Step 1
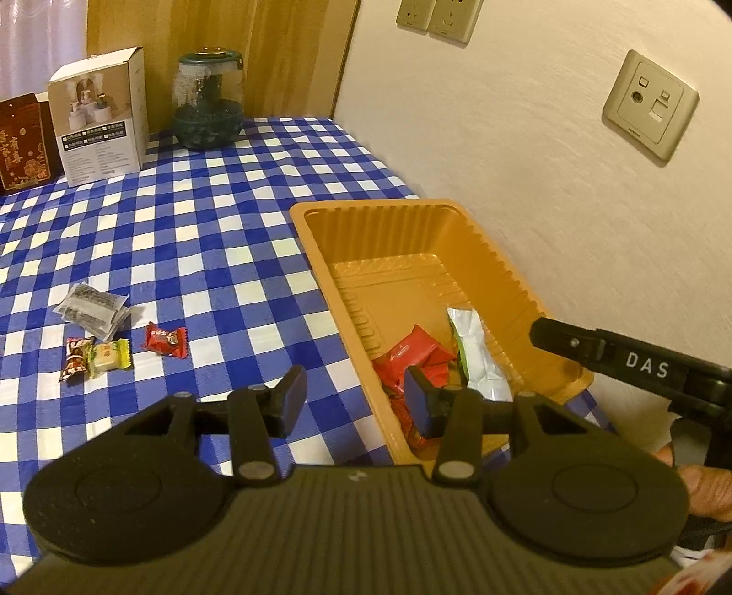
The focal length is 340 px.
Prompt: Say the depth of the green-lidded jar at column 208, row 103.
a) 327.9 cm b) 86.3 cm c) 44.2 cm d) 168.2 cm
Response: c) 44.2 cm

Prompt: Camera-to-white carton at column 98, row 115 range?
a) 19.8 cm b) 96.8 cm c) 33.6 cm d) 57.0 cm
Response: c) 33.6 cm

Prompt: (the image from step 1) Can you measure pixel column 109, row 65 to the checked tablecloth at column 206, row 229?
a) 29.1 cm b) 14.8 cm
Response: a) 29.1 cm

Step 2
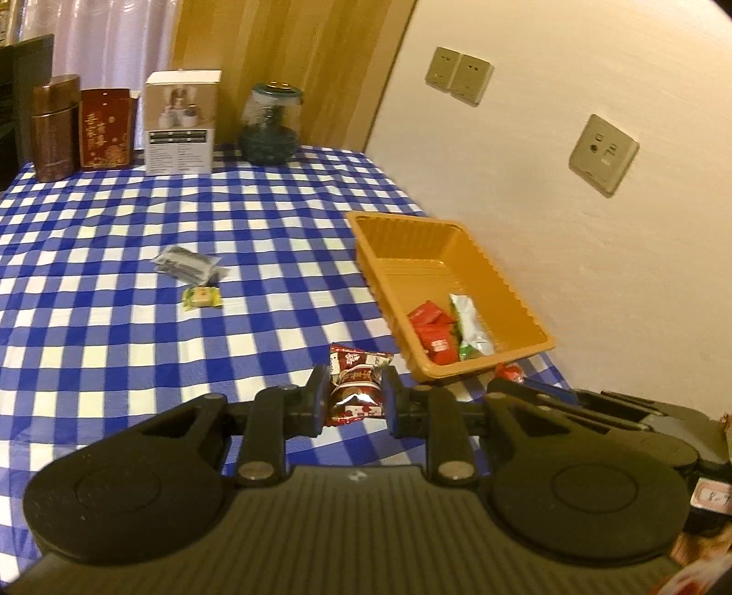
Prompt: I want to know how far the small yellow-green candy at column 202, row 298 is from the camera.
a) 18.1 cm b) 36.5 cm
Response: b) 36.5 cm

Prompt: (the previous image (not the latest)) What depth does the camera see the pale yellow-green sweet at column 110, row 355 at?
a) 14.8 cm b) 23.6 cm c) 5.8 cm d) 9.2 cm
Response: b) 23.6 cm

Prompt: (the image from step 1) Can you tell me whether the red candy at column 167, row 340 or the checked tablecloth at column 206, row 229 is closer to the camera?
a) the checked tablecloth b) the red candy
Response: b) the red candy

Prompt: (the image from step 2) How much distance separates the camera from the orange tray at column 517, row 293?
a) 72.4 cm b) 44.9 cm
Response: b) 44.9 cm

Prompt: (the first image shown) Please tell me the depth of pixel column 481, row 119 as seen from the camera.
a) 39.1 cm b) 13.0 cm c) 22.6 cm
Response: a) 39.1 cm

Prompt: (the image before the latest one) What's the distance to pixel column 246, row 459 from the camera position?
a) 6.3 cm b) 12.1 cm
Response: a) 6.3 cm

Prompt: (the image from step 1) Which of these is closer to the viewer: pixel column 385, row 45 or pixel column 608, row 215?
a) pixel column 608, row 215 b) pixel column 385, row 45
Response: a) pixel column 608, row 215

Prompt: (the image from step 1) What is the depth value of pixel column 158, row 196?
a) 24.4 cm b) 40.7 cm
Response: b) 40.7 cm

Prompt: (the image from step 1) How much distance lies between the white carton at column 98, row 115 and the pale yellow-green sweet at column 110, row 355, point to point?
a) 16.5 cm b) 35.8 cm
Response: b) 35.8 cm

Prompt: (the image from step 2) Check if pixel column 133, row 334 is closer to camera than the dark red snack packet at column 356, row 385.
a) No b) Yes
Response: a) No

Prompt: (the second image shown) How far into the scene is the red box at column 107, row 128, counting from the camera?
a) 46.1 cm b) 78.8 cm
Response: a) 46.1 cm

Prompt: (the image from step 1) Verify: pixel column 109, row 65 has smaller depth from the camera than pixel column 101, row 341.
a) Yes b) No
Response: b) No

